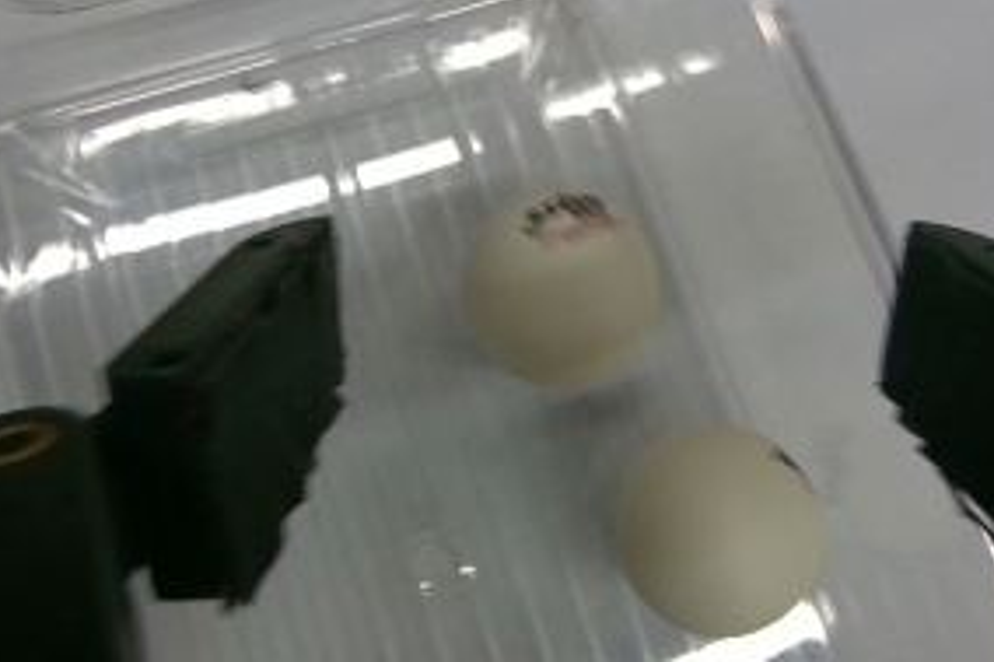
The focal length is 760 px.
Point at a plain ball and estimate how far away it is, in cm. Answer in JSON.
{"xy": [715, 527], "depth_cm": 14.0}
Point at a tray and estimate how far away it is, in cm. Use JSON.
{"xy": [208, 152], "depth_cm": 17.7}
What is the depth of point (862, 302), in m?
0.187
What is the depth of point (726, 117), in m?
0.193
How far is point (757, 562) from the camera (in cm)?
13.9
